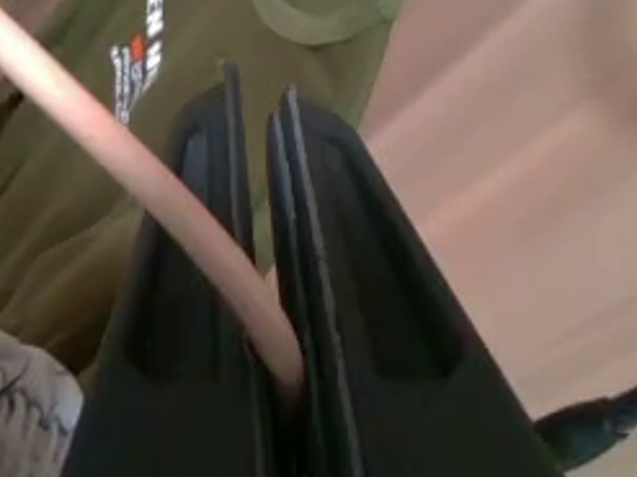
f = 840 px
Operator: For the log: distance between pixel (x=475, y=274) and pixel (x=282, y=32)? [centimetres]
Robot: 42.9
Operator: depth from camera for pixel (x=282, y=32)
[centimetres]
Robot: 37.5
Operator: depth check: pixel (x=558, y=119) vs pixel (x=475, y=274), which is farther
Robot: pixel (x=475, y=274)
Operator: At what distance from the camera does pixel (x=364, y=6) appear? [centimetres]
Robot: 33.5
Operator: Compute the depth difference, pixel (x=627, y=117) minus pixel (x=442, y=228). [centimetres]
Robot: -11.7
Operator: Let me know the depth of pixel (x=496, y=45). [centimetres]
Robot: 60.2
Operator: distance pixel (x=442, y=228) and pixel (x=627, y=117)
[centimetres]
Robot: 17.9
